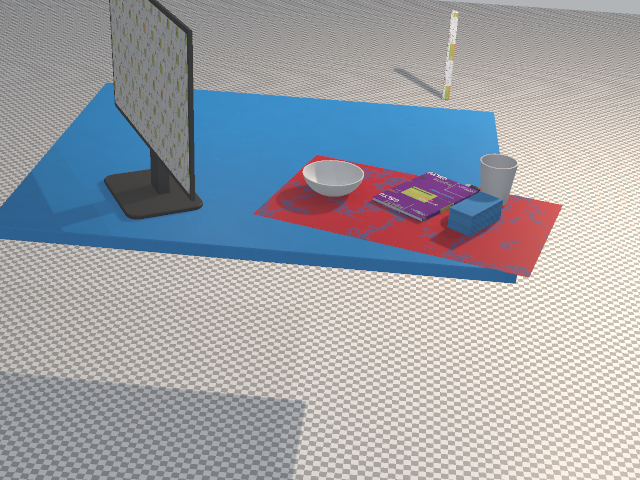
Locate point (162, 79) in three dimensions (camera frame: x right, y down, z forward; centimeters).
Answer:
(-31.1, -31.7, 200.9)

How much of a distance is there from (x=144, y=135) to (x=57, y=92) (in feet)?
8.84

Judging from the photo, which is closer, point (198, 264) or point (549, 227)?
point (549, 227)

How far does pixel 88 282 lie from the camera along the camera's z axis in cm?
324.0

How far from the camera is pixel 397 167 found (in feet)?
7.96

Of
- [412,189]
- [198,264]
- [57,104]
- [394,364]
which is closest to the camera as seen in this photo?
[412,189]

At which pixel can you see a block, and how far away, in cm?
[475,213], 212.0 cm

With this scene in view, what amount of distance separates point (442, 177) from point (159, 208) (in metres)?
0.66

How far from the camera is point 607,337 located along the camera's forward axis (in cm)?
309.0

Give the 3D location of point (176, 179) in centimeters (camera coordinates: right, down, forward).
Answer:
(-28.8, -12.1, 204.0)

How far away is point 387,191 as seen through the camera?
2.28 meters

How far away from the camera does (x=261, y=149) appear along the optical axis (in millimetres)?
2486

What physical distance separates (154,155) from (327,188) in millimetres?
381

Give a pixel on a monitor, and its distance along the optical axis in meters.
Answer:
(154, 107), 2.095 meters

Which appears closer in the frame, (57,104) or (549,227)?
(549,227)

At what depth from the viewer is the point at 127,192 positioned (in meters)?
2.22

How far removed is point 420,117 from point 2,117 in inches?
93.68

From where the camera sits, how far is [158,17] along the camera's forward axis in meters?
1.96

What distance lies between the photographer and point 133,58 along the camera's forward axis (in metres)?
2.18
